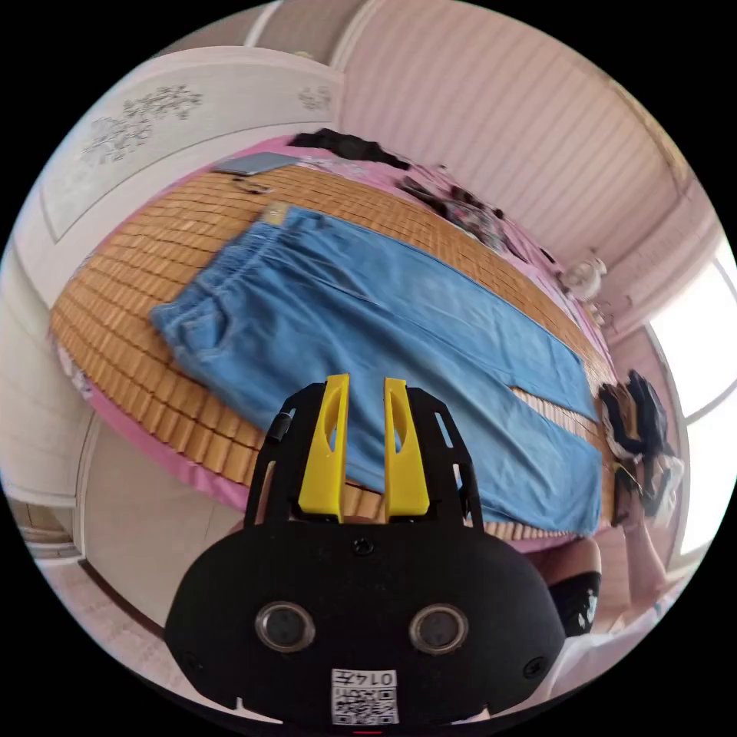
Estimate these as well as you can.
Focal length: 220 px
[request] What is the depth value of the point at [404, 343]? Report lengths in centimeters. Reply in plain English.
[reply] Along the camera's viewing axis, the point at [404, 343] is 27.1 cm out.
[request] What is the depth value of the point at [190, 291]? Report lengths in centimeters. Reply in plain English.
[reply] Along the camera's viewing axis, the point at [190, 291] is 20.9 cm out.
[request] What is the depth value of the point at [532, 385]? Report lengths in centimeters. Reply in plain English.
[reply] Along the camera's viewing axis, the point at [532, 385] is 34.9 cm out.
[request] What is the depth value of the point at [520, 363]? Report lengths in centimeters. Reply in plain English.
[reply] Along the camera's viewing axis, the point at [520, 363] is 36.5 cm out.
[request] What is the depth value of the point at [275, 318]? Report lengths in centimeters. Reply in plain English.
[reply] Along the camera's viewing axis, the point at [275, 318] is 23.1 cm out.
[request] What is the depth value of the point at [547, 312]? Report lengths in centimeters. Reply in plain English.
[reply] Along the camera's viewing axis, the point at [547, 312] is 55.4 cm out.
